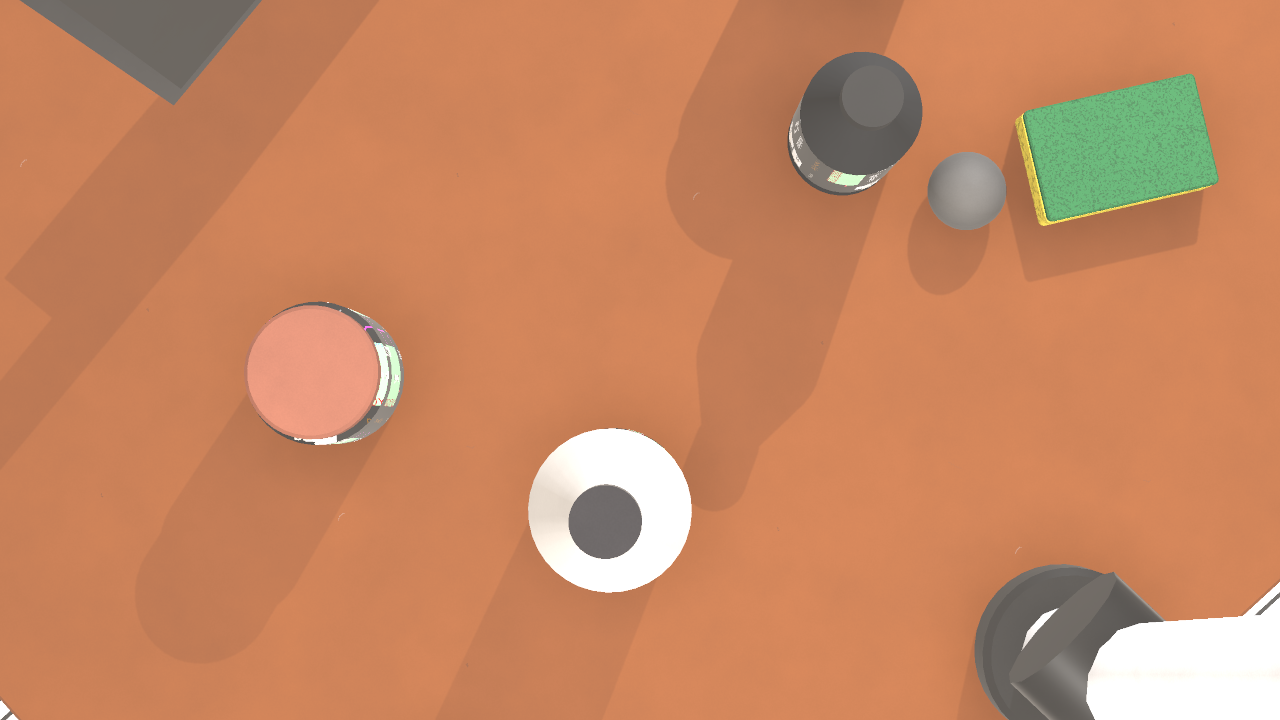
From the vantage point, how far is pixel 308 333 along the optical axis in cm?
102.8

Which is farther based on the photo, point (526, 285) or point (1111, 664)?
point (526, 285)

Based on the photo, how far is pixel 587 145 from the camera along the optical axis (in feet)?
3.694

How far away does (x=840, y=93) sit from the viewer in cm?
98.3

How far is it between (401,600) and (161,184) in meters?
0.269

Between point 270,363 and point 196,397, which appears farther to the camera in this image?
point 196,397

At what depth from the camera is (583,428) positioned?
1.121 meters

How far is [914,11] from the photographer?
1.128 meters

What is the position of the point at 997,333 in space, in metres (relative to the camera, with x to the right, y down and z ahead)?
(0.199, -0.015, 1.122)

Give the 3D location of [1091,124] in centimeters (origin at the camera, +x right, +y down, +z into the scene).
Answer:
(24.6, -12.8, 109.6)

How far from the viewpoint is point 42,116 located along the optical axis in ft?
3.697

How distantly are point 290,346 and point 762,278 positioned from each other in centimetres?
26.8

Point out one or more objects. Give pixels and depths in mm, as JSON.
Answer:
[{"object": "sponge", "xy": [1116, 149], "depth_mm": 1096}, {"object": "bottle", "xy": [854, 123], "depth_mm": 977}]

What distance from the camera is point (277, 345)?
1028 millimetres

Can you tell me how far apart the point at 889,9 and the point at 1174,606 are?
0.369m

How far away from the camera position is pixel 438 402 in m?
1.121

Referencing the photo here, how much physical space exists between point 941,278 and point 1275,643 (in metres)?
0.413

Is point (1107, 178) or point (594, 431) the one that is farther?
point (1107, 178)
